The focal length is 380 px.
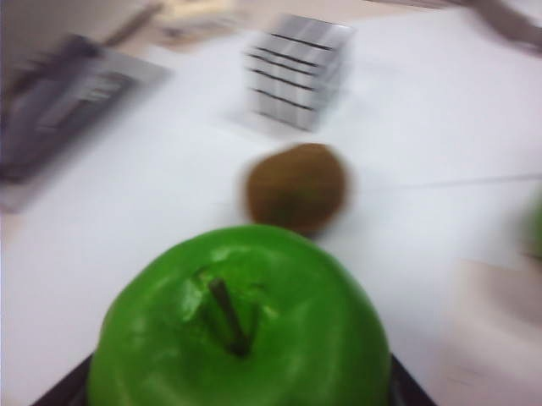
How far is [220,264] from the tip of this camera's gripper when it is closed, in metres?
0.023

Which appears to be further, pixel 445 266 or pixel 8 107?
pixel 8 107

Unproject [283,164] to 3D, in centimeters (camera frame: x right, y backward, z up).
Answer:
(0.3, -23.1, 2.4)

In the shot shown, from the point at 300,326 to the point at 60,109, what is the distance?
12.23 inches

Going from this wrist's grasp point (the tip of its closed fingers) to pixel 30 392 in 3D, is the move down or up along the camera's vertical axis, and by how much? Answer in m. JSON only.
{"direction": "down", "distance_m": 0.070}

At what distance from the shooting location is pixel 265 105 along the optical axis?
31.6 centimetres

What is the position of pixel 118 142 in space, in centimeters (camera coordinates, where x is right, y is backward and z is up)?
(-13.5, -32.6, 5.2)

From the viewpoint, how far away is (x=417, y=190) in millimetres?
271

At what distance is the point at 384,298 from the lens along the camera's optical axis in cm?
23.1

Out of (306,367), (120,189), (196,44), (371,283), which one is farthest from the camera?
(196,44)

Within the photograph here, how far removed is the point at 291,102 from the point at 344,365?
24.5 centimetres

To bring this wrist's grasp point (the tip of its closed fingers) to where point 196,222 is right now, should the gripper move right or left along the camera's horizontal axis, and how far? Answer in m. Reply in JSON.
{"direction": "left", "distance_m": 0.049}

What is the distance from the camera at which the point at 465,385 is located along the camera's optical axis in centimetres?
20.2

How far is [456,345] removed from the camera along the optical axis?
0.213 m

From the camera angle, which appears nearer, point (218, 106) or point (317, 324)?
point (317, 324)

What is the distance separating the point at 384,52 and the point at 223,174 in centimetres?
19.4

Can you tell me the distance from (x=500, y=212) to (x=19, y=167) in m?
0.353

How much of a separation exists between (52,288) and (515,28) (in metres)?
0.426

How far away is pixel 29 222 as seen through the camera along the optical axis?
0.288 metres

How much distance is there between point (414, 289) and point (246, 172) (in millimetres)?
125

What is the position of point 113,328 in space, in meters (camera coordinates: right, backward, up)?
(-0.037, -0.087, -0.028)

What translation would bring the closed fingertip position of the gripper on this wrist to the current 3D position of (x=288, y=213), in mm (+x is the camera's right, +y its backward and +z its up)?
(15, -131, 32)

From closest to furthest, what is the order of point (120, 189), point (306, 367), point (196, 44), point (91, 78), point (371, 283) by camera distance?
1. point (306, 367)
2. point (371, 283)
3. point (120, 189)
4. point (91, 78)
5. point (196, 44)

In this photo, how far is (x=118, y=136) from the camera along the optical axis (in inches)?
12.98

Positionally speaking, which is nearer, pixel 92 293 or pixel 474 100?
pixel 92 293

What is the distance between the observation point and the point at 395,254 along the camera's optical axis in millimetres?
246

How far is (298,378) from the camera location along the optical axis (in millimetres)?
77
